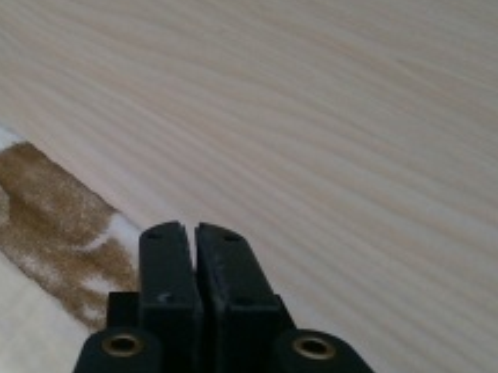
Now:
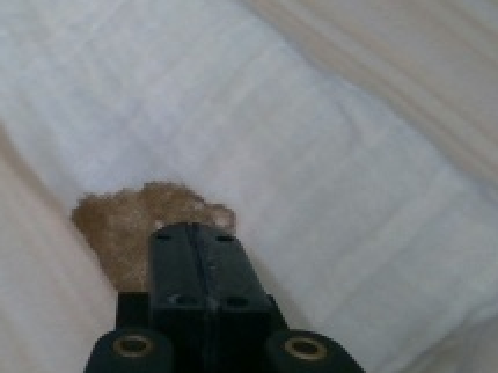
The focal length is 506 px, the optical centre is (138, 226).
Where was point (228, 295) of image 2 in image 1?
on the gripper
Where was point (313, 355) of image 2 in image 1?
on the gripper
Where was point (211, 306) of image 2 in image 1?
on the gripper
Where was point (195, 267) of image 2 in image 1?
on the gripper
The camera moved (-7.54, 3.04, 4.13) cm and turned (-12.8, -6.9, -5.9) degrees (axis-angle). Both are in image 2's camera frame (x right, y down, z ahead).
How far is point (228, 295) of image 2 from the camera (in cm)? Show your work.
Same point in image 1: it moves with the camera, so can't triangulate
Depth ≈ 7.6 cm
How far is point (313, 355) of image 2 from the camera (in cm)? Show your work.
Same point in image 1: it moves with the camera, so can't triangulate
Depth ≈ 6.7 cm
